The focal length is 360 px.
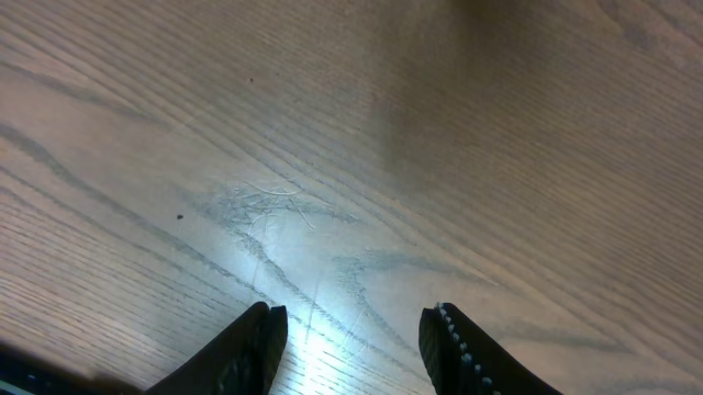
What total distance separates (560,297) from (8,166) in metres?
0.393

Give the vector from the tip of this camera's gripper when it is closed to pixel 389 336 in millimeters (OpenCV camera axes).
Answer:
(26, 66, 161)

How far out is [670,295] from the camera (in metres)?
0.249

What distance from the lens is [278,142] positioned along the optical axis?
237mm

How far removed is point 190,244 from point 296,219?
0.076 meters

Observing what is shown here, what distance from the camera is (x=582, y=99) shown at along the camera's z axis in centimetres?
23.0

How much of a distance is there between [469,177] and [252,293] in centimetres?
17.1

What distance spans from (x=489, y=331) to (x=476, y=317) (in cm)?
1.5

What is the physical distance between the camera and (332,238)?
24.6cm

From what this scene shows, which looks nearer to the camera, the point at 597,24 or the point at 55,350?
the point at 597,24

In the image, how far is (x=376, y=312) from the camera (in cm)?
25.4

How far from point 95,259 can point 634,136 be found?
1.242 ft

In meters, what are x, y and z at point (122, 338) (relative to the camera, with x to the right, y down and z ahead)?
(-0.170, 0.103, 0.259)

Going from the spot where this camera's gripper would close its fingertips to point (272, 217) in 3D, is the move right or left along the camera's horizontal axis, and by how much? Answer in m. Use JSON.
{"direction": "left", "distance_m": 0.055}

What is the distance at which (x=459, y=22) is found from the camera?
0.224 meters

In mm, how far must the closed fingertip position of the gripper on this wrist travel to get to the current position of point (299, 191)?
155

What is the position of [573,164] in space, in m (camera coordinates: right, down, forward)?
(0.146, -0.023, 0.236)

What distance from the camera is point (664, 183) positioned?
23.7 cm

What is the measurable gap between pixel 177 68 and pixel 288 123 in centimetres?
8.0

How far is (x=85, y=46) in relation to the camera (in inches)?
9.00

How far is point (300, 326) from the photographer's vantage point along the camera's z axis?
256 millimetres

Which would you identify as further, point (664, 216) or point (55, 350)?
point (55, 350)

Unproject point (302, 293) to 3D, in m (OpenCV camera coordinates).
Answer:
(-0.037, 0.068, 0.252)

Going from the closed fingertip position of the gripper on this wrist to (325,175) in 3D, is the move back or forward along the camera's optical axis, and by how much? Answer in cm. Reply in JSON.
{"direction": "forward", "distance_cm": 14.4}
